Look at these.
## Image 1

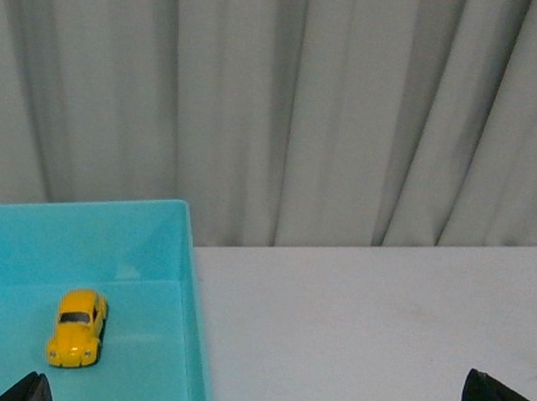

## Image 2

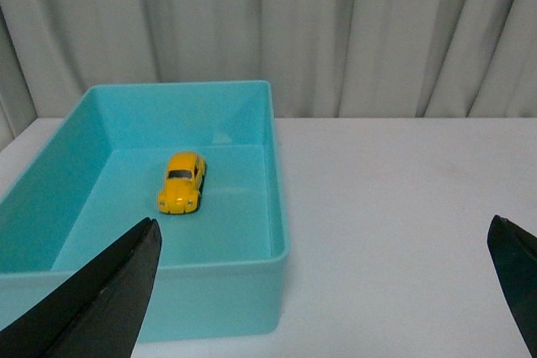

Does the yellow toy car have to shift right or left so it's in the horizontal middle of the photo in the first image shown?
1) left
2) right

2

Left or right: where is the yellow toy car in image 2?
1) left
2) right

1

